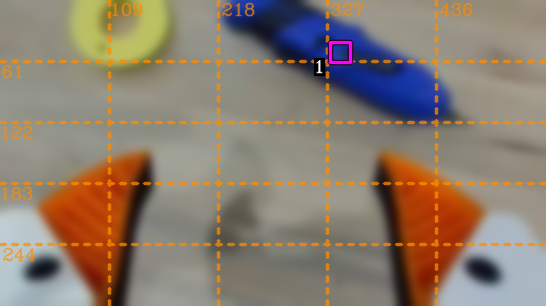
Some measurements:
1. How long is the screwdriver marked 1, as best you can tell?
223 mm
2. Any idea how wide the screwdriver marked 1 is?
51 mm
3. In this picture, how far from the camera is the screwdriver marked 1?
387 mm
